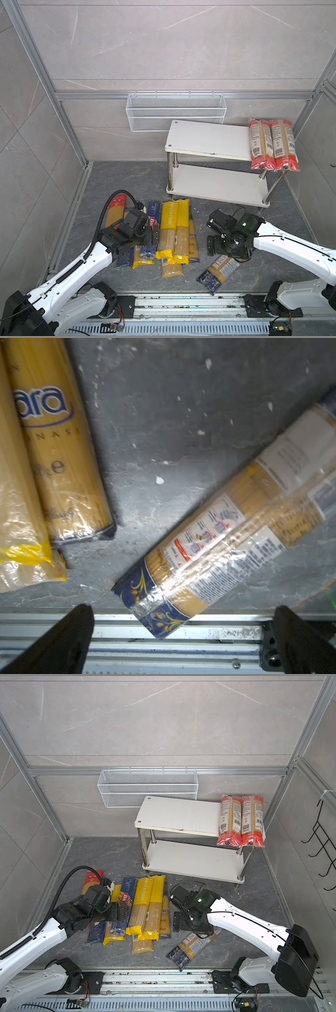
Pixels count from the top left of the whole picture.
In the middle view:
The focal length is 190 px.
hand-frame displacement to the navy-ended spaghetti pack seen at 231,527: Right 2 inches; up 0 inches; forward 3 inches
